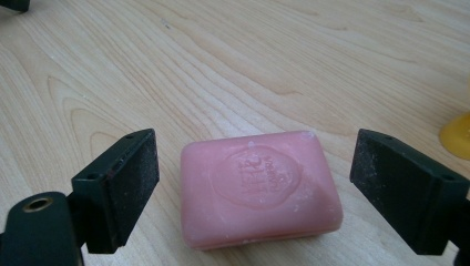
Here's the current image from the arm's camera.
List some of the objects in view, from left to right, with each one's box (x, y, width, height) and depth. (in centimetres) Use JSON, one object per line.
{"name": "pink soap bar", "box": [181, 131, 162, 118], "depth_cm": 11.4}
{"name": "yellow plastic object", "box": [439, 112, 31, 48], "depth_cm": 15.1}

